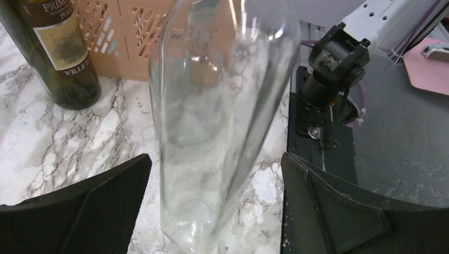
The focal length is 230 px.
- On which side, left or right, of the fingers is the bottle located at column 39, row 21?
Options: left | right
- left
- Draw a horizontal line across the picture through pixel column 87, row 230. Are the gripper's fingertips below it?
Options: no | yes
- no
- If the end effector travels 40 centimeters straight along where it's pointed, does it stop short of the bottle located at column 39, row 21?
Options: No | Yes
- No
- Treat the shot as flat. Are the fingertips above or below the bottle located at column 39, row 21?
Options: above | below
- below
